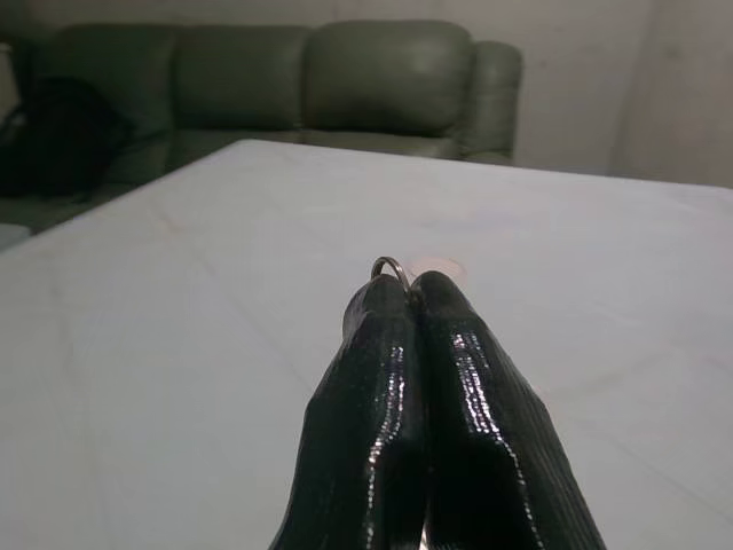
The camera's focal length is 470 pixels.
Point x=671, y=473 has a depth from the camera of 8.6 in.
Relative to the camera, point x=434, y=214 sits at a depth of 21.3 in.
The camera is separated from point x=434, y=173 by 32.9 in.
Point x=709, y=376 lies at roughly 11.1 in from the camera.
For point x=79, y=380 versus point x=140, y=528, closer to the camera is point x=140, y=528.
